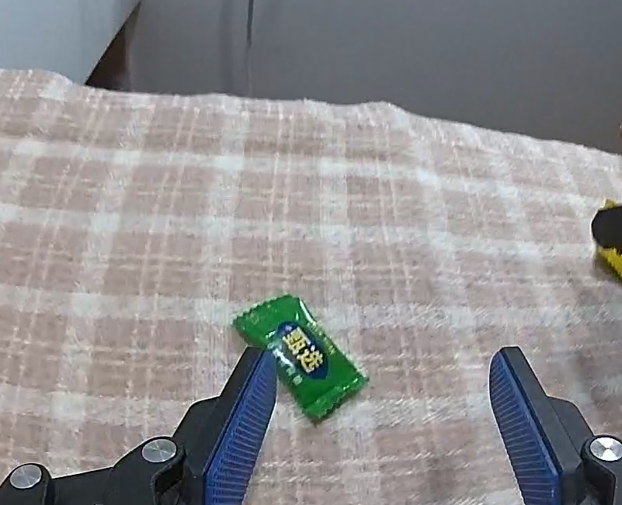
Which is more close to camera, the surface at 506,81 or the surface at 399,471? -> surface at 399,471
Which lies at a shorter distance from the camera: the surface at 119,399 or the surface at 332,350? -> surface at 119,399
how far is the surface at 119,399 from the surface at 332,350 in real life
I need it in cm. Number only. -> 7.5
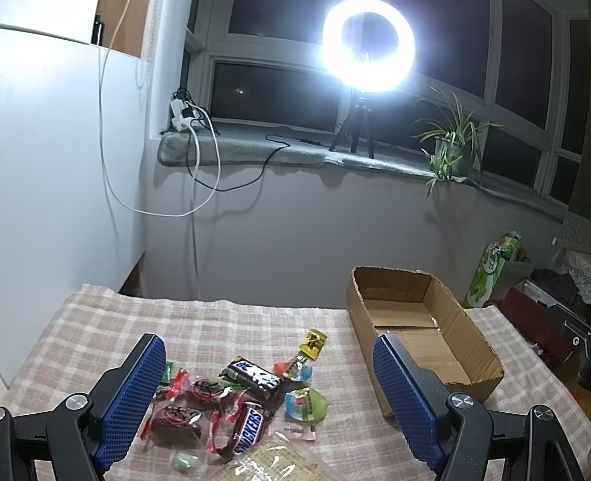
Which is more close to camera, the surface at 487,57 or the surface at 221,243? -> surface at 221,243
Which lies at a shorter distance from the camera: the surface at 516,148 or the surface at 312,404? -> surface at 312,404
how far is the surface at 312,404 from the surface at 166,276 in real life
I need it in cm. Number only. -> 68.4
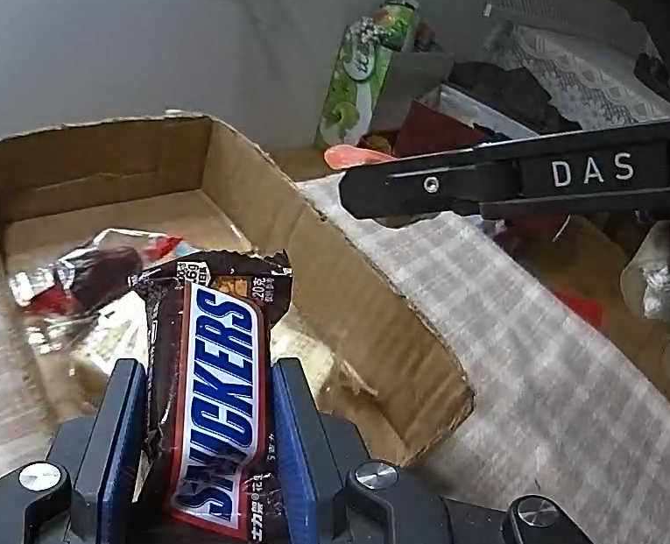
Which is more close to camera, the surface at 116,463 or the surface at 487,170? -> surface at 116,463
Which lies at a shorter distance from the camera: the surface at 226,50 or the surface at 369,359? -> surface at 369,359
how far is the surface at 442,455 from the surface at 521,476 in real life
I need it in cm. Number only. -> 5.1
